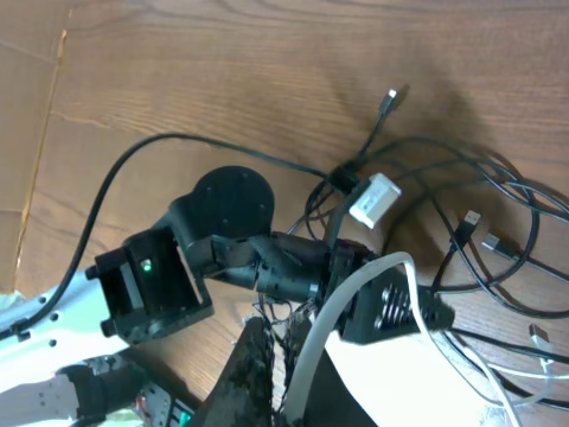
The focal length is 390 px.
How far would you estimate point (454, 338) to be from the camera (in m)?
0.401

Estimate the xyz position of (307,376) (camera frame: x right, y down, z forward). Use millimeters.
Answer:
(4, 28, 66)

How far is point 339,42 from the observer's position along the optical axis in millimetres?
502

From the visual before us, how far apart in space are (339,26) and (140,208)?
458mm

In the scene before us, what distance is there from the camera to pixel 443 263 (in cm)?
40.9

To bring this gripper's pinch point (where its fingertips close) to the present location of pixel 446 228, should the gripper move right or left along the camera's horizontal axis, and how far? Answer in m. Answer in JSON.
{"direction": "right", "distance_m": 0.175}

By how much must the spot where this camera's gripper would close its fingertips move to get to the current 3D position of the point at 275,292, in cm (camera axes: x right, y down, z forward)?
(-0.5, 3.1, 22.3)

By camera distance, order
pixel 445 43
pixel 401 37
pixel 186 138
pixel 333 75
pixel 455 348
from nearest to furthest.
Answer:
pixel 455 348
pixel 445 43
pixel 401 37
pixel 333 75
pixel 186 138

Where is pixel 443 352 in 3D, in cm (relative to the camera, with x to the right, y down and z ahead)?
(16.6, 14.5, 40.5)

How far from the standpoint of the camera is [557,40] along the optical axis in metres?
0.372

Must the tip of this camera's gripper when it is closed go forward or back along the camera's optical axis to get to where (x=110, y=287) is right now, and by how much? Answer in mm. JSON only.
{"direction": "forward", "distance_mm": 188}

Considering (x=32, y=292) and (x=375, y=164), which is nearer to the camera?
(x=375, y=164)

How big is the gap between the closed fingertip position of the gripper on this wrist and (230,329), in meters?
0.496

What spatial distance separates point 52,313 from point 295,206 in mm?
320

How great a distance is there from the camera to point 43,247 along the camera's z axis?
900 mm

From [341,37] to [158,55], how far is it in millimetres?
383

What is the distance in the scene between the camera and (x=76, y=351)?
26.6cm

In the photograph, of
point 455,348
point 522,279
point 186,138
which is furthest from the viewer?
point 186,138

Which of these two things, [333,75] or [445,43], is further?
[333,75]

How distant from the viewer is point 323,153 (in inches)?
19.81

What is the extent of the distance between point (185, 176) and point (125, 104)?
24.5cm

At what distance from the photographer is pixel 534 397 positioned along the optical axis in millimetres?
360

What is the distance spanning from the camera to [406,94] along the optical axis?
0.449 meters

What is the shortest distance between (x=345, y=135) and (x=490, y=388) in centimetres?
31.6

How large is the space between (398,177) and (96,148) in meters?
0.647

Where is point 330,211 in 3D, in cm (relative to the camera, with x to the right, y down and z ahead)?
(5.8, -0.2, 49.0)

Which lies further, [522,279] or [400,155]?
[400,155]
